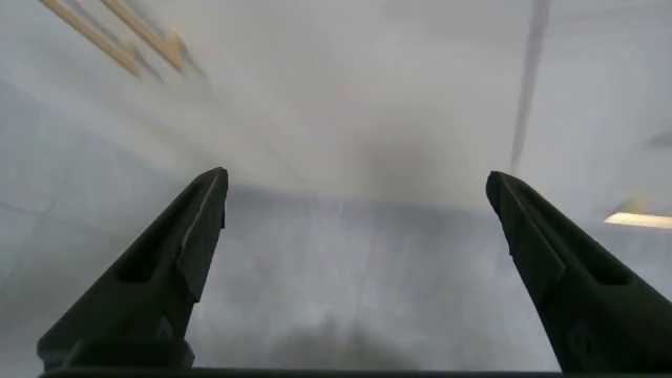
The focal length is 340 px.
How far away from the viewer does the surface at (91, 99) sit? Reply in plain English.
From the lens, the surface at (91, 99) is about 56.4 centimetres away.

Would you say the surface at (491, 313) or the surface at (424, 232) is farther from the camera? Reply in plain English.
Comparing the surface at (424, 232) and the surface at (491, 313), the more distant object is the surface at (424, 232).

Camera distance of the surface at (36, 138)? Reply in plain English.
From the lens, the surface at (36, 138) is about 63.0 centimetres away.

What's the depth to the surface at (515, 358)? Reply in plain English.
The depth at the surface at (515, 358) is 63.0 centimetres.

depth check: the surface at (340, 78) vs the surface at (264, 98), which is farther
Reply in plain English.
Depth comparison of the surface at (340, 78) and the surface at (264, 98): the farther is the surface at (264, 98).

How far is the surface at (264, 98) away from the surface at (424, 232)? Reply in plain English.
A string stretched from the surface at (264, 98) to the surface at (424, 232) would measure 50.2 centimetres.

